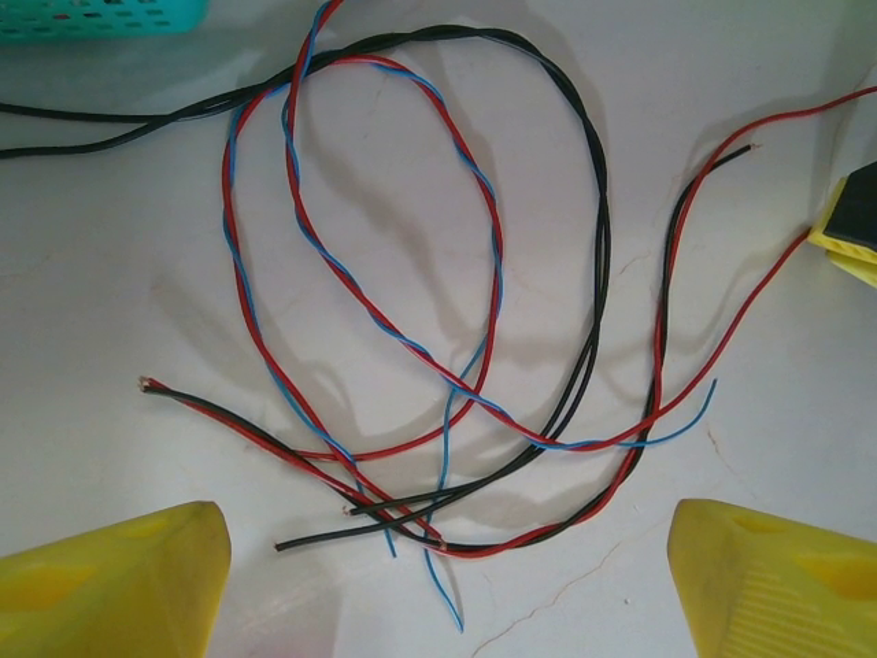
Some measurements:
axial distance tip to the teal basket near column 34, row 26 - 16 cm
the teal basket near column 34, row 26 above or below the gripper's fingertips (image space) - above
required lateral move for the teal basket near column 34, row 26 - left
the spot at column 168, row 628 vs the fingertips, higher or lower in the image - lower
